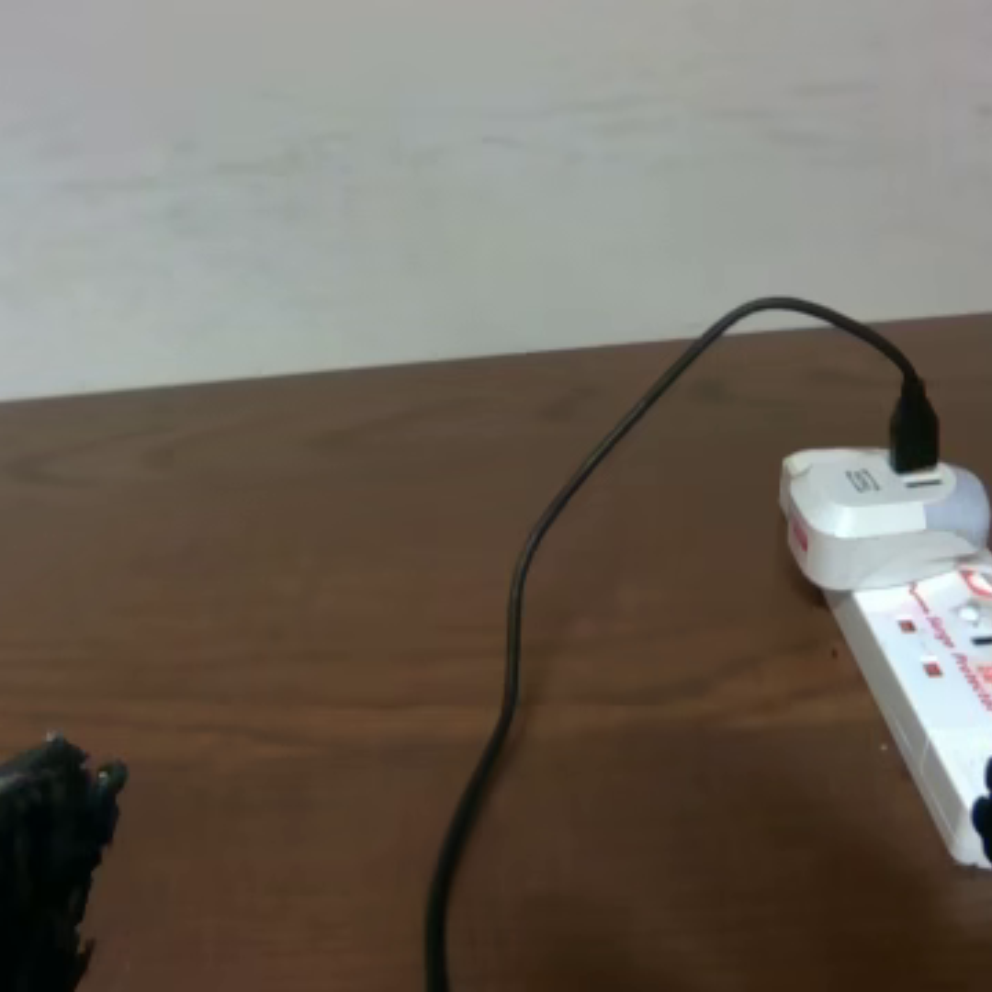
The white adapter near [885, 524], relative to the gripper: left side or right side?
Right.
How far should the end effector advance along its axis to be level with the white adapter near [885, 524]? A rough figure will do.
9 in.
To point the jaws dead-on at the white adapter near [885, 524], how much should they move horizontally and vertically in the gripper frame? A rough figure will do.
5 in to the right, 3 in down.
